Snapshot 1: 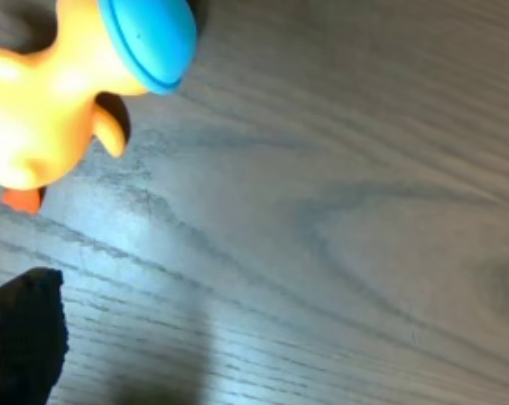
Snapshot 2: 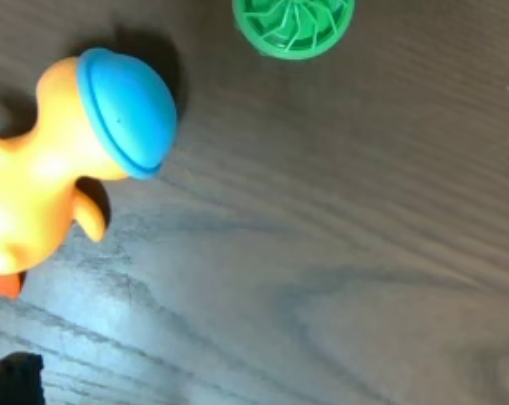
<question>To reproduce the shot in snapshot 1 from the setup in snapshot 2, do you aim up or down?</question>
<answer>Down.</answer>
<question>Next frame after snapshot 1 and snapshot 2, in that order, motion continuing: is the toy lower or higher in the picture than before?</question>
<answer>Lower.</answer>
